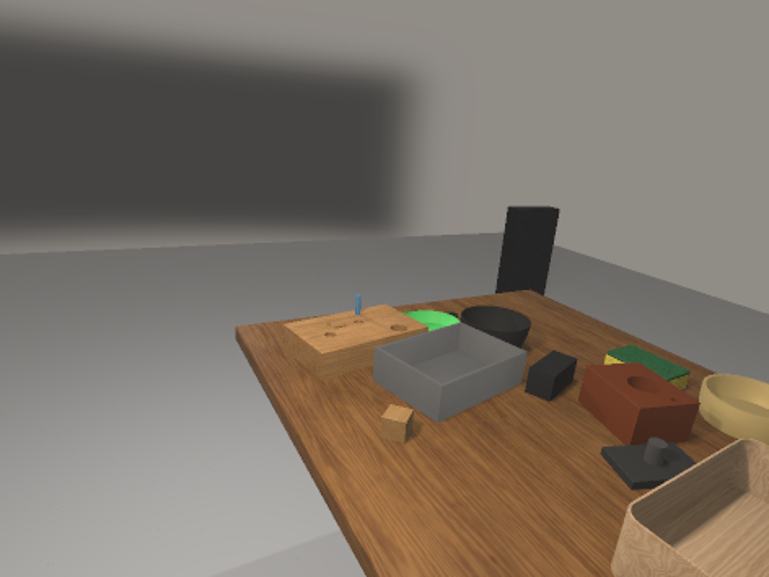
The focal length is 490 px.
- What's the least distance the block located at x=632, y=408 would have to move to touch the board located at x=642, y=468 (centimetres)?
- 0.7 centimeters
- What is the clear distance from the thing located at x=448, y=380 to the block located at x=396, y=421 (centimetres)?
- 4.0 centimeters
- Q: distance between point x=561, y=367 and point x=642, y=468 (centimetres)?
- 20.3 centimeters
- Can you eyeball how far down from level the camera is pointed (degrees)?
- 18°
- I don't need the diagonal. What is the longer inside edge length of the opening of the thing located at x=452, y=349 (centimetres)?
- 18.1 centimeters
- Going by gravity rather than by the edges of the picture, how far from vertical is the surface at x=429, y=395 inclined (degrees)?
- 0°
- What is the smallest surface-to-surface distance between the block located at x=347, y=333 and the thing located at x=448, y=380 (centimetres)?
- 3.2 centimeters
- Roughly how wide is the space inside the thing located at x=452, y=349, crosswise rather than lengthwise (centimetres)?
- 13.1 centimeters
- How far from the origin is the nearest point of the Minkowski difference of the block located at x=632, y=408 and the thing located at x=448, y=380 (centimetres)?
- 9.0 centimeters
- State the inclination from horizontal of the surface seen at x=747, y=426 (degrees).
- 83°
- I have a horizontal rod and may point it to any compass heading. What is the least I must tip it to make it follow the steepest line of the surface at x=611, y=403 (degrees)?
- 90°
